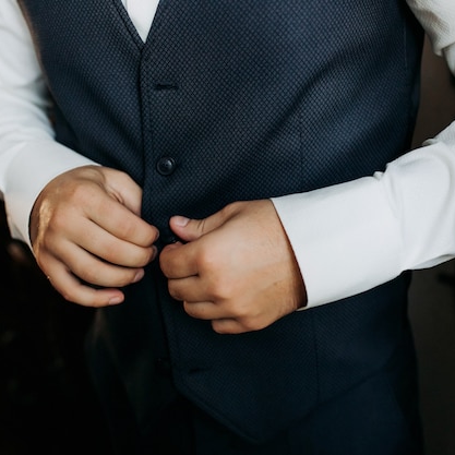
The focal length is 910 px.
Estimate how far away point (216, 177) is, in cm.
85.1
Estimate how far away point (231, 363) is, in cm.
91.9
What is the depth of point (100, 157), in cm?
93.7
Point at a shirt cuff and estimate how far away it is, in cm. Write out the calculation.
Location: (342, 238)
Endpoints: (325, 188), (359, 292)
Size in the image = √((359 - 325)² + (292 - 188)²) = 109 px
Physical size ≈ 9.3 cm
Depth = focal length · physical size / size in the image = 910 · 9.3 / 109 = 77.6 cm
